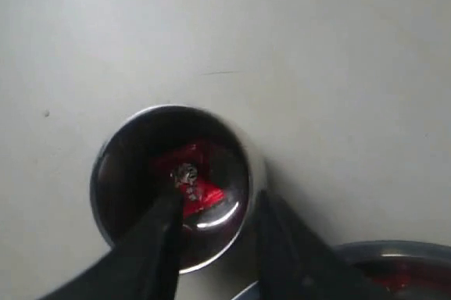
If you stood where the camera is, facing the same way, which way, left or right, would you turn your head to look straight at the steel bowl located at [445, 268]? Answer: Right.
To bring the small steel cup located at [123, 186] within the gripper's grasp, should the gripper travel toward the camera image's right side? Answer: No.
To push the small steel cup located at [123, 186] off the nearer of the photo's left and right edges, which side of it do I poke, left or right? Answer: Right.
